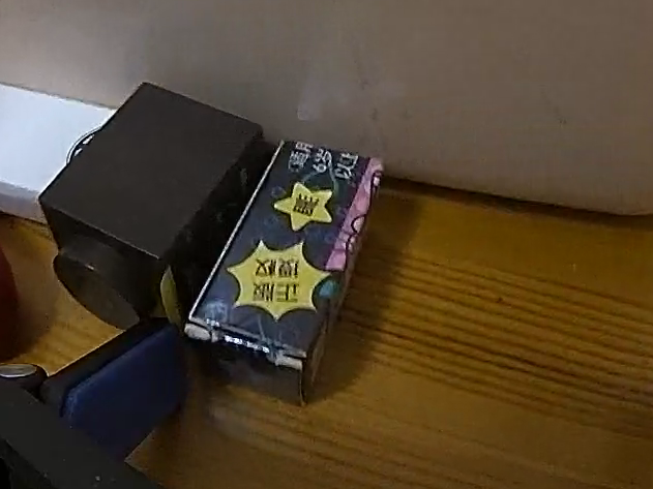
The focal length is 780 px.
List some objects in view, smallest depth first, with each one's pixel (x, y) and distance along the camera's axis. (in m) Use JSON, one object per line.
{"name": "small black printed box", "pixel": [267, 309], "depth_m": 0.139}
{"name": "black box", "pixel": [141, 215], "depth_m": 0.141}

